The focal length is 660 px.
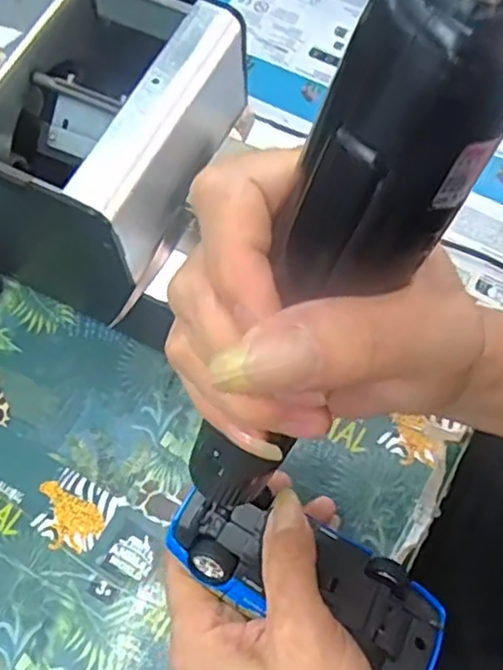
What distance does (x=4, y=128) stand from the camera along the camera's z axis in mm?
339

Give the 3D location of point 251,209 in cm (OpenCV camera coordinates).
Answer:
(0.0, -3.1, 16.9)

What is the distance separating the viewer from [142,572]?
1.158 feet

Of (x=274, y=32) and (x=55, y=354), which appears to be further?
(x=274, y=32)

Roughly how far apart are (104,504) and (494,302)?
0.866 feet

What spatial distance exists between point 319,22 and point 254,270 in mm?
401

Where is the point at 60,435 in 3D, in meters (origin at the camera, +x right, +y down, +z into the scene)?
(-0.113, 0.060, 0.383)

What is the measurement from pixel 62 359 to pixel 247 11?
30.6 cm

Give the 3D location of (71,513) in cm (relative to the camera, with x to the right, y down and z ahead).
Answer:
(-10.2, 10.1, 36.5)

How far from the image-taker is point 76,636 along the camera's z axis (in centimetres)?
34.0

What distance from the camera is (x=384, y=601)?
0.974 ft

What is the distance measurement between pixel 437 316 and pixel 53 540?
0.275m

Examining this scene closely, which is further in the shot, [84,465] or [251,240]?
[84,465]

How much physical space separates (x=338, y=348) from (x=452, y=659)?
422mm

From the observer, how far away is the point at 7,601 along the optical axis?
1.136 ft

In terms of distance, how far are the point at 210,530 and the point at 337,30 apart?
1.249 ft

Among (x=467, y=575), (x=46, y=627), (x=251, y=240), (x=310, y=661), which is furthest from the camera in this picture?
(x=467, y=575)

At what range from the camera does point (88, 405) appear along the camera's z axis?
0.390m

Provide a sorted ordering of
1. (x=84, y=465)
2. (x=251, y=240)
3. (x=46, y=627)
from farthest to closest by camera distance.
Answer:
(x=84, y=465)
(x=46, y=627)
(x=251, y=240)

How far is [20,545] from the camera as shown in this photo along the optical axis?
1.174 ft

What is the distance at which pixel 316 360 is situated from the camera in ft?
0.513

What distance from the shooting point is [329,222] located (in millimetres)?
171

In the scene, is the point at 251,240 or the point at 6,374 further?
the point at 6,374
